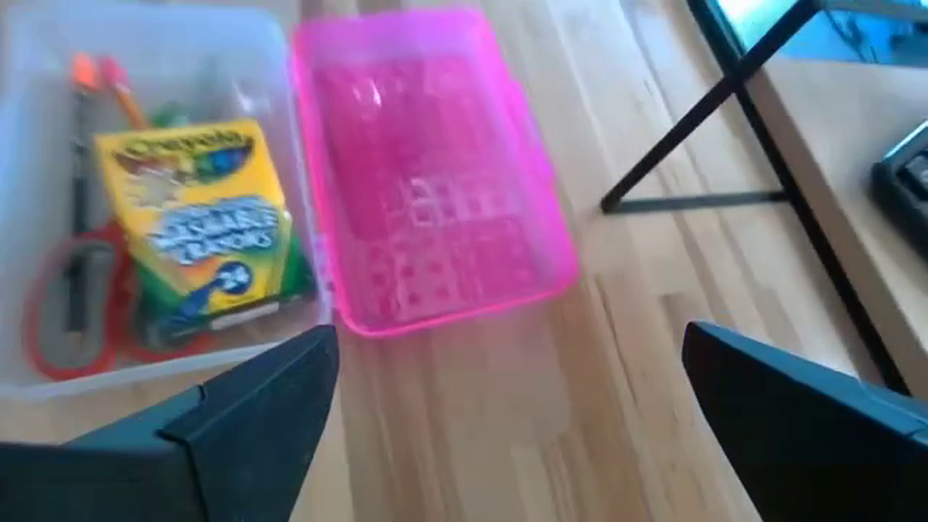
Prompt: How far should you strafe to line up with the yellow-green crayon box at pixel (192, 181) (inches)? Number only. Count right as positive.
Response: -5.7

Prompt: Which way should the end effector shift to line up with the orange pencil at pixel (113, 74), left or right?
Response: left

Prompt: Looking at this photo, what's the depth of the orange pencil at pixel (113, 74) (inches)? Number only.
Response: 10.8

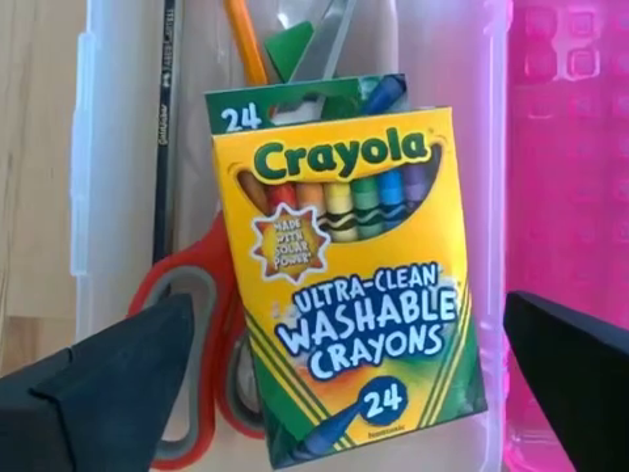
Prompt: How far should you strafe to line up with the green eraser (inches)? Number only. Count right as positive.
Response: -0.8

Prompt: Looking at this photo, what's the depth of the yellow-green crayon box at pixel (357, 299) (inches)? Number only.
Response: 4.8

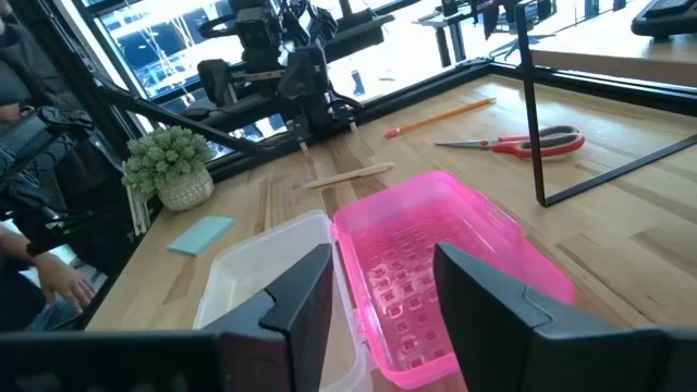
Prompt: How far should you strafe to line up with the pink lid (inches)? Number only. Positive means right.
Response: +2.7

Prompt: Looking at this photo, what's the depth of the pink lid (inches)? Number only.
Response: 15.1

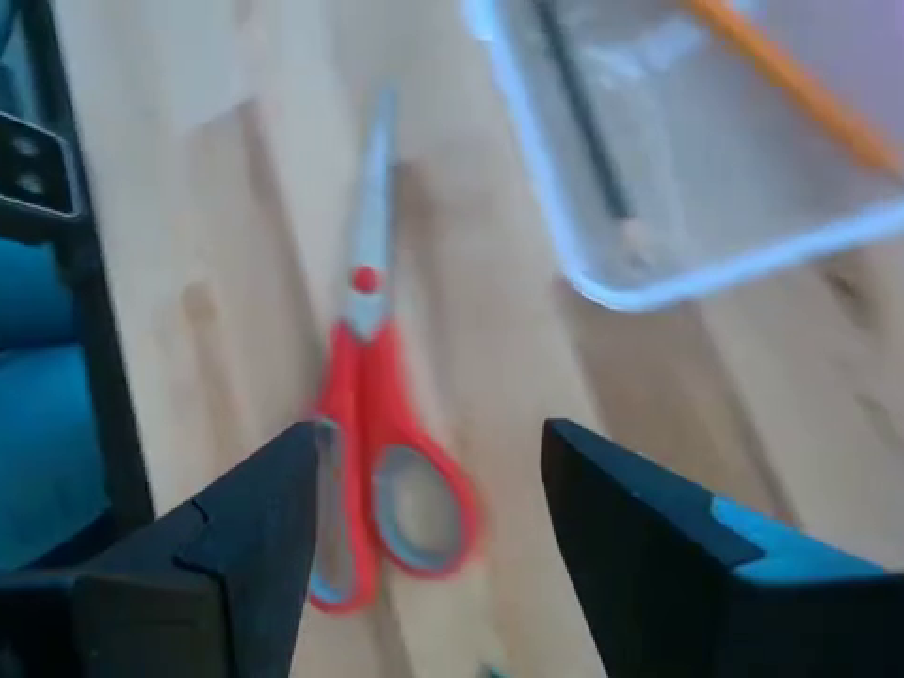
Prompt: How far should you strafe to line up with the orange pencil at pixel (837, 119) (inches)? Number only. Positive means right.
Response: +5.1

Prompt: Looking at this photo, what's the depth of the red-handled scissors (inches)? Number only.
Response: 8.6

